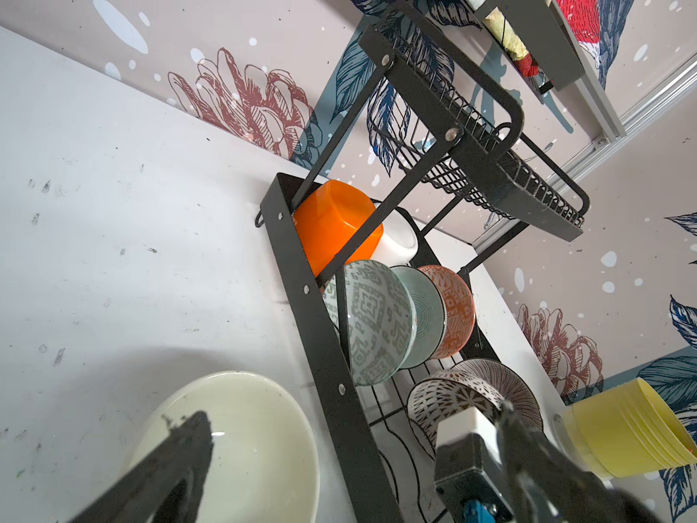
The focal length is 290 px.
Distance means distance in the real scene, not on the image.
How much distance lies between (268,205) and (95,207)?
16.6cm

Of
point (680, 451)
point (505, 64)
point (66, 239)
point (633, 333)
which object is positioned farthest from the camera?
point (633, 333)

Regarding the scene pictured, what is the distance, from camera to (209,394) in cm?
19.0

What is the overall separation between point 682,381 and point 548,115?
559 mm

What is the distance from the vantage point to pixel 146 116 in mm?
390

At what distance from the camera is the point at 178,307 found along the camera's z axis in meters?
0.273

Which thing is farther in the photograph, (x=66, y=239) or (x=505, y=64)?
(x=505, y=64)

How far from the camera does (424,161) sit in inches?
8.21

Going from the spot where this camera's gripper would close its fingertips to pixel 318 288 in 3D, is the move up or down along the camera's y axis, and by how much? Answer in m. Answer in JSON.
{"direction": "up", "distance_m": 0.025}

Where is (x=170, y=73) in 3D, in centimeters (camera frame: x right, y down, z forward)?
(-26.8, -26.6, 44.1)

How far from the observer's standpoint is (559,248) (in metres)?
0.758

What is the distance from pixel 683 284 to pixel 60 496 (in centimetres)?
91.9

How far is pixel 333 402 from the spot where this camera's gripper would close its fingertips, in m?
0.179

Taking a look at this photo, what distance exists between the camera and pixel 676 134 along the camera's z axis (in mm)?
614

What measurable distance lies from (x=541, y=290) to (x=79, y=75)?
3.228ft

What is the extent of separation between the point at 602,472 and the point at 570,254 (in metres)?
0.449

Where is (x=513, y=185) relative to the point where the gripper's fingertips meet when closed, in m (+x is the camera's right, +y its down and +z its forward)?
(0.101, -0.093, 0.083)

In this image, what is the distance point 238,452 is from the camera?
23.5 centimetres

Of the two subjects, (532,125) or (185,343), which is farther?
(532,125)

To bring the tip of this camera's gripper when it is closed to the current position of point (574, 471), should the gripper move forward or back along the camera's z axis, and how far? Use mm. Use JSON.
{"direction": "back", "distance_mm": 28}

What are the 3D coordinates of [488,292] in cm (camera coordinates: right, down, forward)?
(36.2, 7.4, 75.2)

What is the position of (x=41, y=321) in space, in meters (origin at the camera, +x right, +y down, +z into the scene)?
(-0.217, 0.040, 0.212)

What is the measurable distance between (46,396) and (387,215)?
25.6 cm

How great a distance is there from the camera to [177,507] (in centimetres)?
8.1

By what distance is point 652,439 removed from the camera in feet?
1.402

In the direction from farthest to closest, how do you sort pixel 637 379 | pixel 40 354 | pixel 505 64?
1. pixel 505 64
2. pixel 637 379
3. pixel 40 354

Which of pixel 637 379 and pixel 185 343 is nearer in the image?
pixel 185 343
